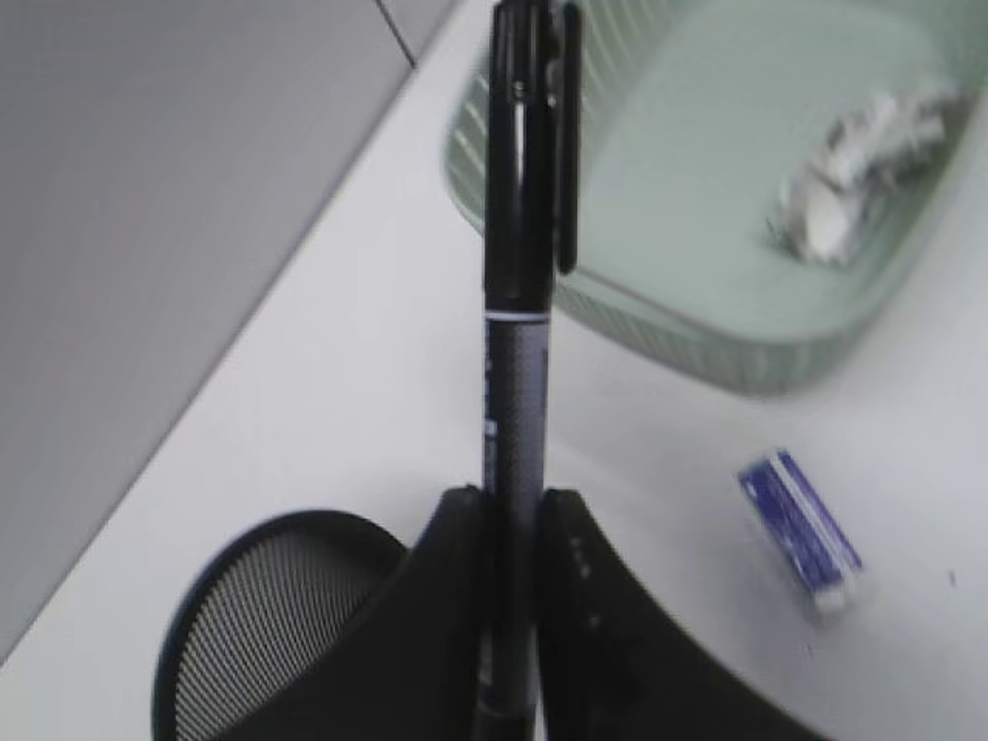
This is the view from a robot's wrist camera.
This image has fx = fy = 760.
If the white-grey waste paper at (883, 145) were pushed directly toward the centre of the photo, which way would it move in the image, right or left? Left.
Moving the white-grey waste paper at (883, 145) away from the photo's centre by pulling: which side is the puller on, left or right? Right.
